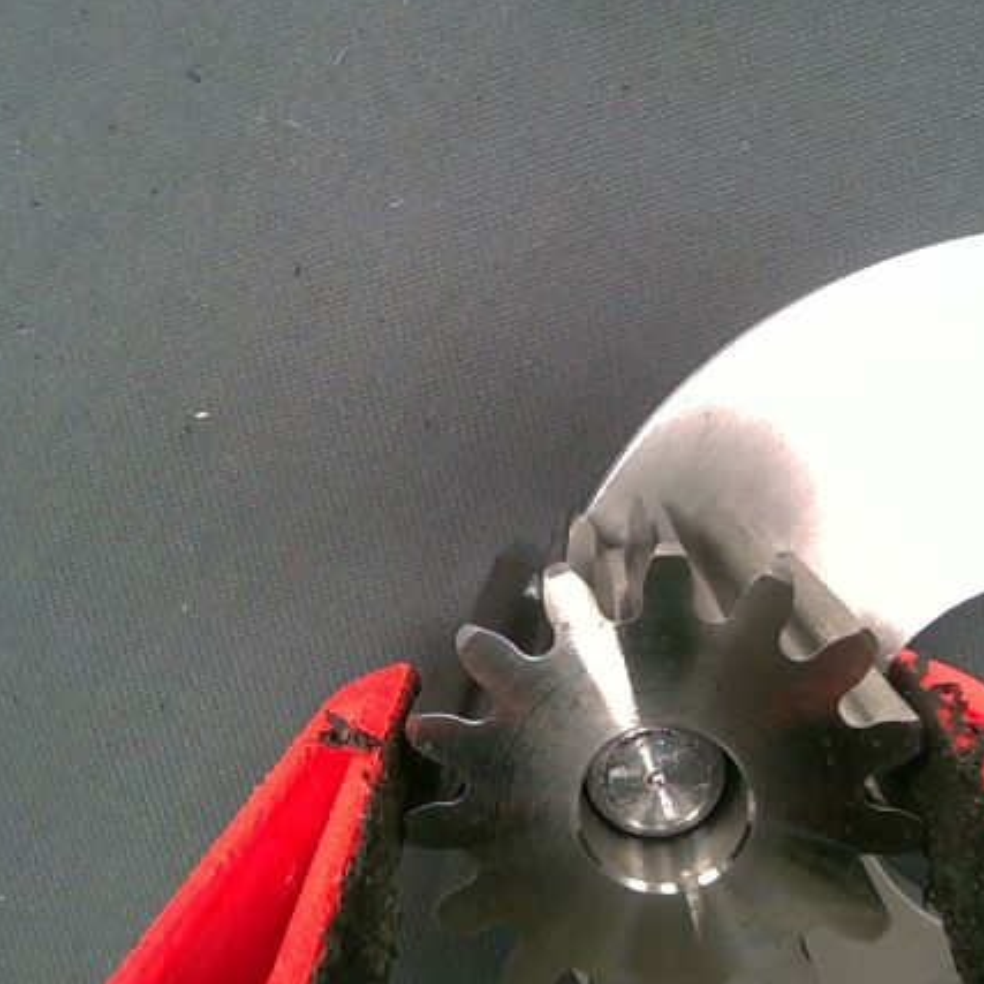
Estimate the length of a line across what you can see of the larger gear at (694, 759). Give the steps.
True size ≈ 4.3 cm
Opposite edges: (512, 928), (851, 616)
Apparent size = sqrt((851 - 512)^2 + (928 - 616)^2) = 461 px
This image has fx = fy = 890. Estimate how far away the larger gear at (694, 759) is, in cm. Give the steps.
Depth = focal length * true size / apparent size = 890 * 4.3 / 461 = 8.3 cm
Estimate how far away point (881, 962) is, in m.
0.117
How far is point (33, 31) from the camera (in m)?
0.109
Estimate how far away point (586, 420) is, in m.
0.115
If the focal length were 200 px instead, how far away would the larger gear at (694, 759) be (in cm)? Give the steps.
Depth = focal length * true size / apparent size = 200 * 4.3 / 461 = 1.9 cm
